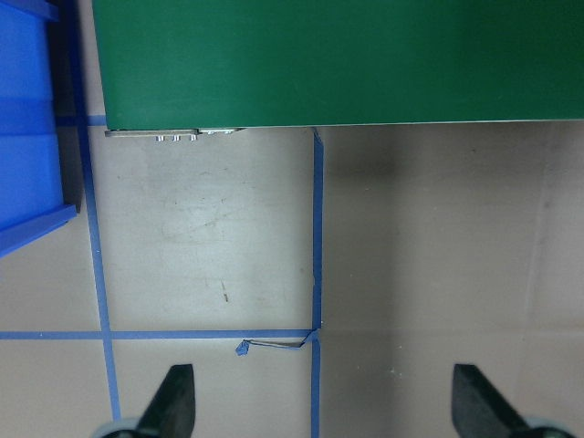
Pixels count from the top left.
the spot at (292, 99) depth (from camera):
35.3 cm.
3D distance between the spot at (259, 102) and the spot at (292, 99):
2.8 cm.
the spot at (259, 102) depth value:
35.3 cm.
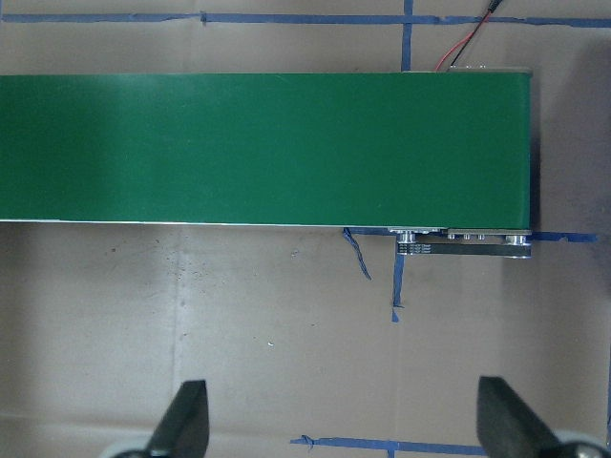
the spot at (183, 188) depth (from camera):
43.9 cm.
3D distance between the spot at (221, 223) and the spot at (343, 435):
27.4 cm.
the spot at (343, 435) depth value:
49.7 cm.
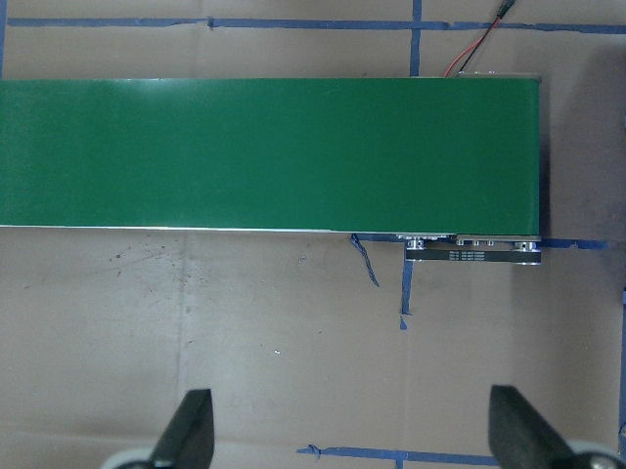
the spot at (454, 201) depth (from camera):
43.1 cm.
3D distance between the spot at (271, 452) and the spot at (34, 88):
46.0 cm.
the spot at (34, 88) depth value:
45.9 cm.
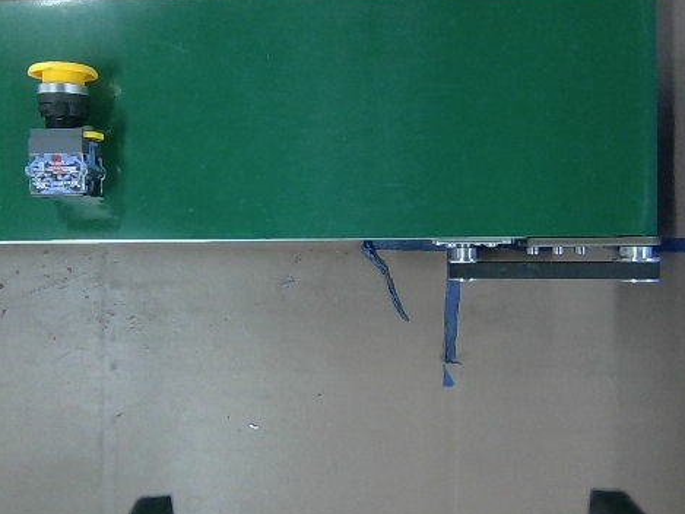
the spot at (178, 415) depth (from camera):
49.1 cm.
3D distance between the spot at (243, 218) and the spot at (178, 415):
16.9 cm.
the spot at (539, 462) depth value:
48.2 cm.
